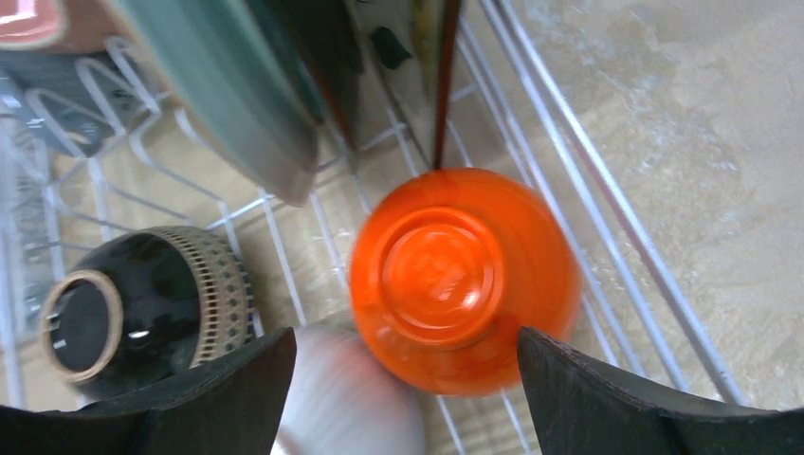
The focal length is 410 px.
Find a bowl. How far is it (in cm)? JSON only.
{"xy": [465, 275], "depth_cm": 14.8}
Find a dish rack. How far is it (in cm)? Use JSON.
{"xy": [68, 196], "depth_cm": 34.6}
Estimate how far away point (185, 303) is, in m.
0.21
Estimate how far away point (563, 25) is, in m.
0.23
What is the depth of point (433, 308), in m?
0.15
